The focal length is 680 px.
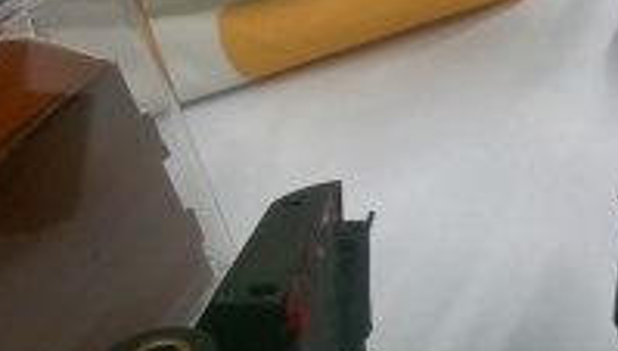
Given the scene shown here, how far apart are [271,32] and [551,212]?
0.282ft

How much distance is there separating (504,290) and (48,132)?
88mm

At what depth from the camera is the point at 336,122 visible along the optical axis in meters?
0.179

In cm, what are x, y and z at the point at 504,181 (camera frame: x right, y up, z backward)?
(4.6, -0.1, -15.5)

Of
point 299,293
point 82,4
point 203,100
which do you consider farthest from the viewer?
point 203,100

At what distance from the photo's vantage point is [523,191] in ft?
0.500

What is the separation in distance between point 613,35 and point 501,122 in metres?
0.051

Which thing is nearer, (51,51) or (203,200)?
(51,51)

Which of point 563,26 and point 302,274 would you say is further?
point 563,26

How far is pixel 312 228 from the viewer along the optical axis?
85mm

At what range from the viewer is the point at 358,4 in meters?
0.183

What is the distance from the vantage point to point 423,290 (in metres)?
0.138

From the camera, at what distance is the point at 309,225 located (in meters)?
0.087

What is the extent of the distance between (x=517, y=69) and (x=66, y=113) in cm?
12.5

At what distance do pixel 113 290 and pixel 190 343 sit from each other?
0.152ft

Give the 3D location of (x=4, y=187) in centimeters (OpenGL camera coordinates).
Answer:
(-3.8, -0.2, -9.3)

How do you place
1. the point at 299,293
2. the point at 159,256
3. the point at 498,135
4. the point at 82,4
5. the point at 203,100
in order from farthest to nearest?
the point at 203,100
the point at 498,135
the point at 159,256
the point at 82,4
the point at 299,293

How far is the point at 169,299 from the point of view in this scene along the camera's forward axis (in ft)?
0.413

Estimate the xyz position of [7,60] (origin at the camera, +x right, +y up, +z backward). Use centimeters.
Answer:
(-4.2, 1.6, -10.6)

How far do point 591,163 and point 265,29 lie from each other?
90mm

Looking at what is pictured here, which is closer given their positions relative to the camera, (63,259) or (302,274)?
(302,274)

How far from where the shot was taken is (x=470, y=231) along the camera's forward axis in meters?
0.147

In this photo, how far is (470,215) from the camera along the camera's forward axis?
0.150 m
